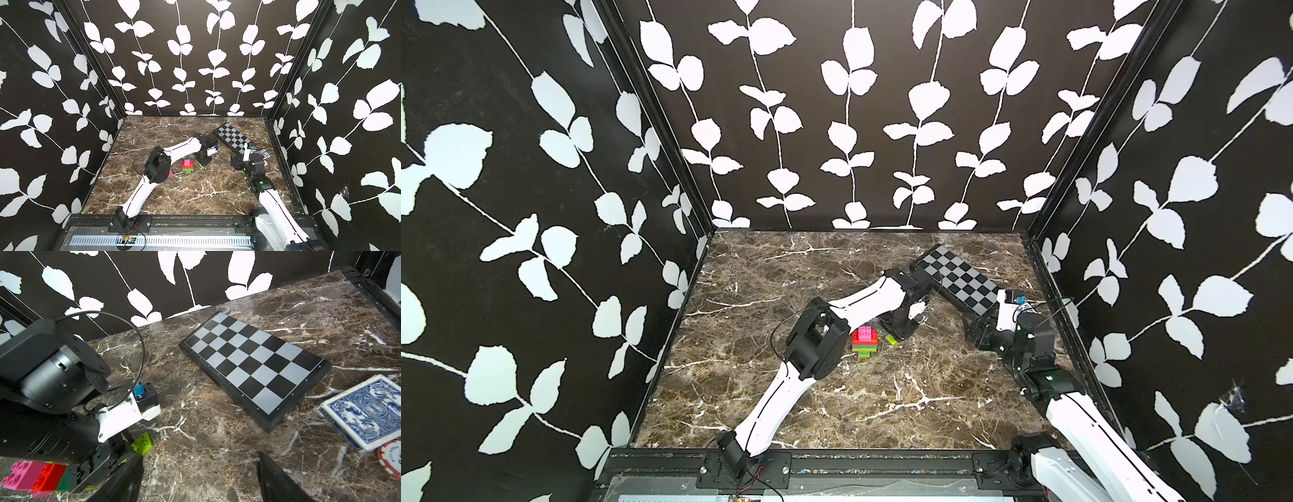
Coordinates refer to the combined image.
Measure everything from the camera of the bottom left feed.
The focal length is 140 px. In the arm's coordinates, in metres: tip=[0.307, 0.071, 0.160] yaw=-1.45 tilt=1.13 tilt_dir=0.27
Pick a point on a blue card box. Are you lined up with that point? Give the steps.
Blue card box: at (364, 411)
Spot straight below the gripper: (231, 479)
Gap right in the picture ~ 0.189 m
Gap up in the picture ~ 0.066 m
Picture right, in the arm's axes = (cos(yaw), sin(yaw)) = (cos(-1.45), sin(-1.45)) = (0.121, -0.993)
Picture up, in the arm's axes = (-sin(yaw), cos(yaw)) = (0.993, 0.121)
Move = gap right * picture right + gap up * picture up = 0.189 * (0.121, -0.993) + 0.066 * (0.993, 0.121) = (0.088, -0.180) m
New position = tip + move = (0.307, 0.071) + (0.088, -0.180) = (0.395, -0.109) m
Distance to move = sqrt(0.088**2 + (-0.180)**2) = 0.200 m
Lined up (within 0.02 m)? 0.200 >= 0.02, so no
